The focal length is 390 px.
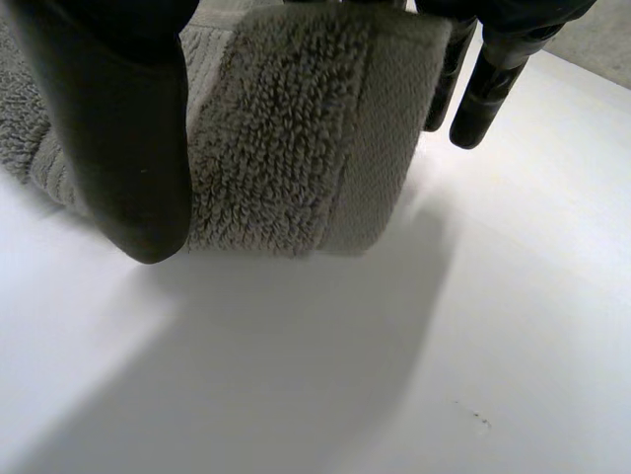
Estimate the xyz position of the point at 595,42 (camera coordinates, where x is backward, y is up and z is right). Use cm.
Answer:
(-55.6, 27.5, 41.0)

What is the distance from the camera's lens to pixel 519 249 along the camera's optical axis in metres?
0.206

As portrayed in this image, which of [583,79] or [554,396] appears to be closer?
[554,396]

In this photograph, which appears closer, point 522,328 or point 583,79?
point 522,328

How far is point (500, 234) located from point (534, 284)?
3.1 centimetres

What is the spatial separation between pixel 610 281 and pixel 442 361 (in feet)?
0.407

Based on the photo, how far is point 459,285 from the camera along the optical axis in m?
0.182

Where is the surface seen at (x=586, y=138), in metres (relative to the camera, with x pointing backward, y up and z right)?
(-0.324, 0.080, 0.231)

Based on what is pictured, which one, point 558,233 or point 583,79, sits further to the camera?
point 583,79

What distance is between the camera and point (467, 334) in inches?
6.67

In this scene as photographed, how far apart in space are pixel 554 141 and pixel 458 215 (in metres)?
0.155

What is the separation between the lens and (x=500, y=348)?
16.9 cm

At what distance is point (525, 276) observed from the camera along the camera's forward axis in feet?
0.641

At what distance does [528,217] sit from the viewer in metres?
0.224

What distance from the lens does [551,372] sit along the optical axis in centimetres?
16.9

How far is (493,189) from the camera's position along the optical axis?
0.229 m

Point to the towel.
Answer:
[295,149]

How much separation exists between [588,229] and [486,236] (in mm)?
82
